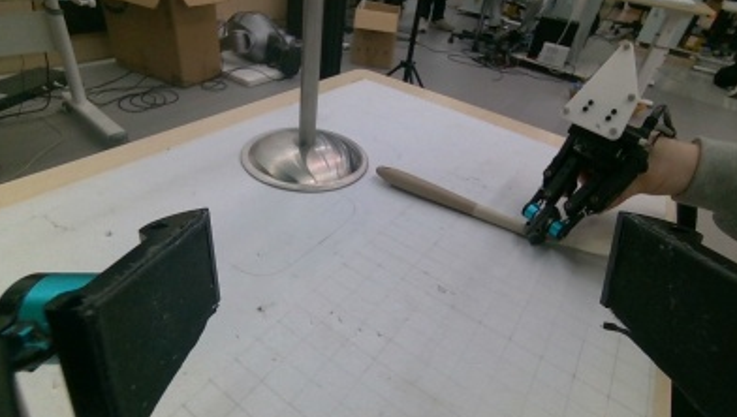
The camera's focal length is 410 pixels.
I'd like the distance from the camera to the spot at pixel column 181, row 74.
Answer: about 2.127m
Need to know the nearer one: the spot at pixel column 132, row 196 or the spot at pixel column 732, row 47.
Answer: the spot at pixel column 132, row 196
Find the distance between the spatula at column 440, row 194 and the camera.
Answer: about 0.440m
